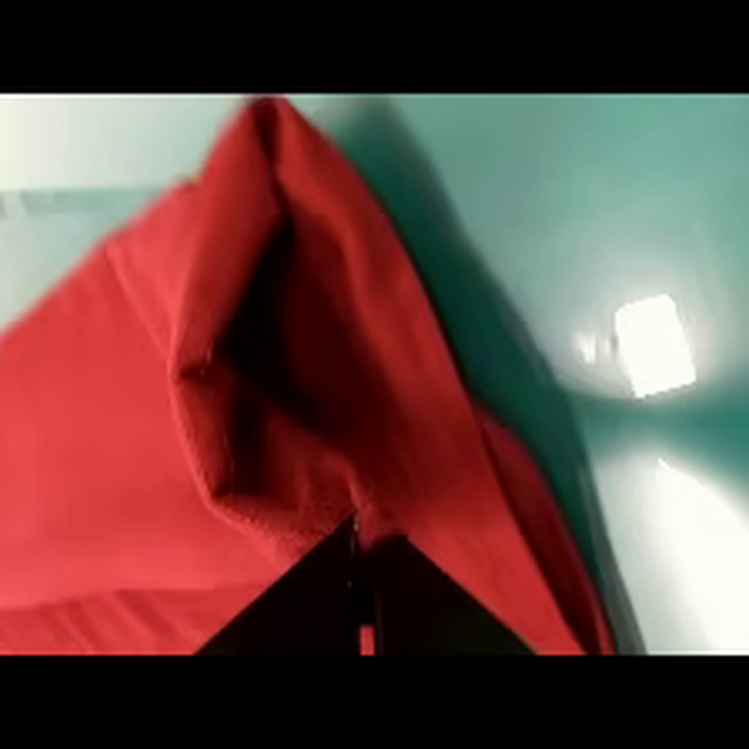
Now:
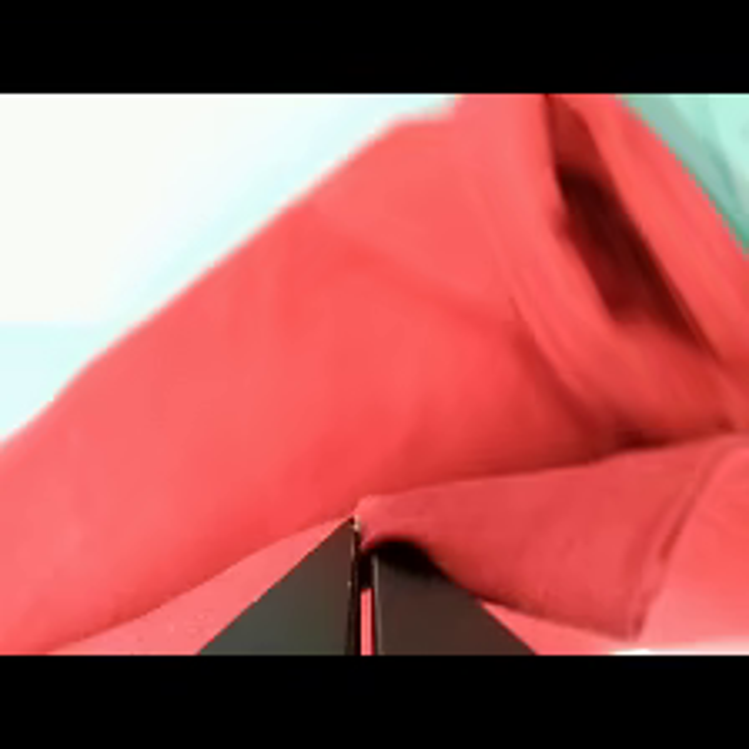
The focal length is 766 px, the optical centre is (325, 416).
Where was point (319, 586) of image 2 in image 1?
on the gripper
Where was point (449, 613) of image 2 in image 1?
on the gripper
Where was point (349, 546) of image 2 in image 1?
on the gripper
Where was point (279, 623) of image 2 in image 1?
on the gripper
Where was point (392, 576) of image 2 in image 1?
on the gripper
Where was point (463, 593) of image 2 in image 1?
on the gripper
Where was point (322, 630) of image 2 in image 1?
on the gripper
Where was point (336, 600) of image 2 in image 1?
on the gripper
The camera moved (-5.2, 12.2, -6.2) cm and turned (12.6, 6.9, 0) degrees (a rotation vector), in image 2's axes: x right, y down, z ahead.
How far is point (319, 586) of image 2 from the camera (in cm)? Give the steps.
In image 1: it moves with the camera, so can't triangulate
Estimated depth ≈ 12.9 cm
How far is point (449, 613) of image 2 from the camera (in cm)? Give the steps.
In image 1: it moves with the camera, so can't triangulate
Estimated depth ≈ 11.8 cm
